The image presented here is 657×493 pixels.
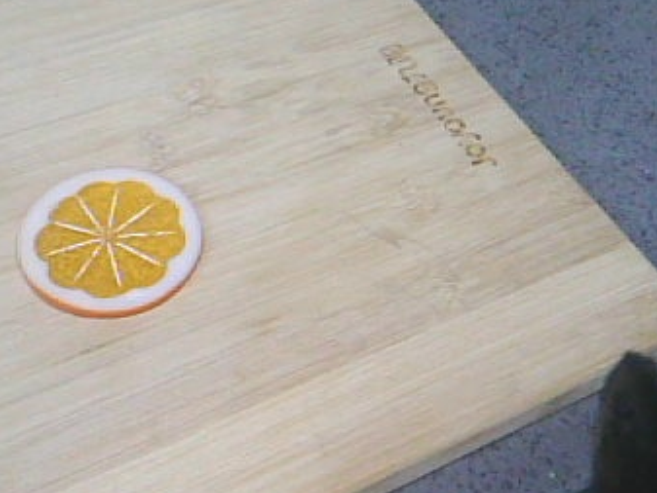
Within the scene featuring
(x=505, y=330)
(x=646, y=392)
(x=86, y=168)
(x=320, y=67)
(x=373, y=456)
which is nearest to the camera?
(x=646, y=392)

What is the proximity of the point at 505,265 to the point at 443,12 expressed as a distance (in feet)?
0.480

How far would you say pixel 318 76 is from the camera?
361 mm

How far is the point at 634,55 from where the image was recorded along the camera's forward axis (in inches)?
15.94

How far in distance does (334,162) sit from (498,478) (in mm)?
122

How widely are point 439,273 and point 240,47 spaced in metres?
0.124

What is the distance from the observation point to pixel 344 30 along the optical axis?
14.88 inches

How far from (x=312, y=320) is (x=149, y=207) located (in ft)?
0.220

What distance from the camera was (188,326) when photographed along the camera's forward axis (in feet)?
0.952

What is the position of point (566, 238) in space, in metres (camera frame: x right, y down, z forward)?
(0.080, -0.003, 0.322)

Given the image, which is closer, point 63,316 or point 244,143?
point 63,316

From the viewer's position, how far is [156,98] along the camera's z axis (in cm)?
34.8

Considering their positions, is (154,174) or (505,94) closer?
(154,174)

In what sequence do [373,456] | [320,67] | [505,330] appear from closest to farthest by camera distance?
[373,456]
[505,330]
[320,67]

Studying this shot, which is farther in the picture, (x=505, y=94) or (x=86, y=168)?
(x=505, y=94)

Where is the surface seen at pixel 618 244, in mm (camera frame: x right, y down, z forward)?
(97, -1, 323)

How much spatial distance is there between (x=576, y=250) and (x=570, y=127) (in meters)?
0.075

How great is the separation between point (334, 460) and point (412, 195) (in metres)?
0.102

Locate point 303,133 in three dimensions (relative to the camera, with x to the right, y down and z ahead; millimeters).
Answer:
(-9, -41, 343)

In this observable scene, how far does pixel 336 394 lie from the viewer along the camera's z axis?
281mm

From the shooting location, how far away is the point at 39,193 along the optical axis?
0.315 meters

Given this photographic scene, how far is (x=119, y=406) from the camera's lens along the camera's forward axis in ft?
0.891

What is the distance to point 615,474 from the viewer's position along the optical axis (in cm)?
10.3
